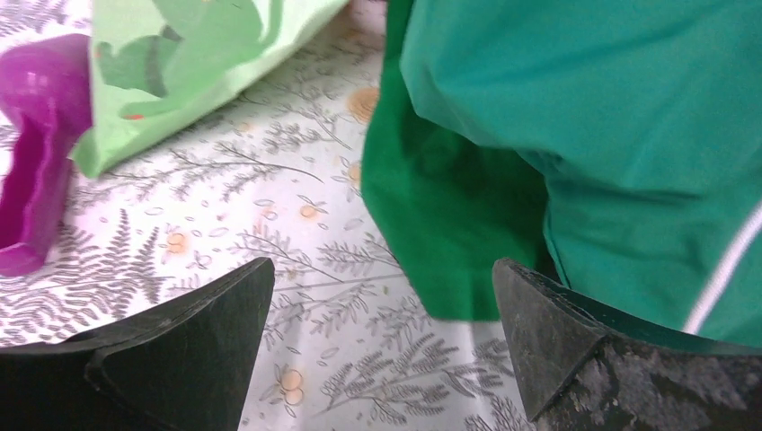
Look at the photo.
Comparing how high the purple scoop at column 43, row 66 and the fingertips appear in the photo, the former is higher.
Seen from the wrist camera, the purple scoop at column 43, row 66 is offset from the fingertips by 22 cm left.
